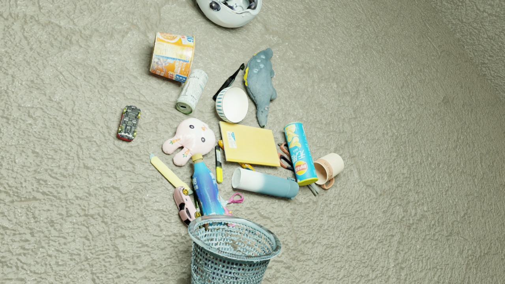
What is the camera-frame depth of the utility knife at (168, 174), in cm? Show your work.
Edges: (149, 155), (191, 194)
Physical span parallel to the image plane ~ 15.8 cm
Apparent span = sqrt((191 - 149)**2 + (194 - 155)**2) = 57 px
Focal length ~ 360 px
Depth = focal length * physical span / apparent span = 360 * 15.8 / 57 = 99.8 cm
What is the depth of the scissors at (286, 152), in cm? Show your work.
Edges: (278, 143), (315, 196)
Physical span parallel to the image plane ~ 22.3 cm
Apparent span = sqrt((315 - 278)**2 + (196 - 143)**2) = 65 px
Depth = focal length * physical span / apparent span = 360 * 22.3 / 65 = 123.5 cm
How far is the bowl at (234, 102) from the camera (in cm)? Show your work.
Edges: (231, 86), (231, 123)
Physical span parallel to the image plane ~ 11.8 cm
Apparent span = 123 - 86 = 37 px
Depth = focal length * physical span / apparent span = 360 * 11.8 / 37 = 114.8 cm
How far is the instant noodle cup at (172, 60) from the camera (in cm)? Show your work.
Edges: (178, 34), (170, 79)
Physical span parallel to the image plane ~ 13.7 cm
Apparent span = sqrt((178 - 170)**2 + (79 - 34)**2) = 46 px
Depth = focal length * physical span / apparent span = 360 * 13.7 / 46 = 107.2 cm
